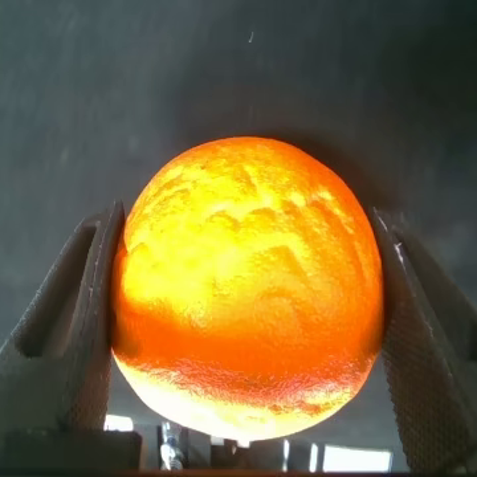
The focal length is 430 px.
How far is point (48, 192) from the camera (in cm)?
15.8
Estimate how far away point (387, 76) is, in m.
0.116
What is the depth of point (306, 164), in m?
0.103
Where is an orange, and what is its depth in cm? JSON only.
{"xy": [248, 273], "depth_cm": 8.7}
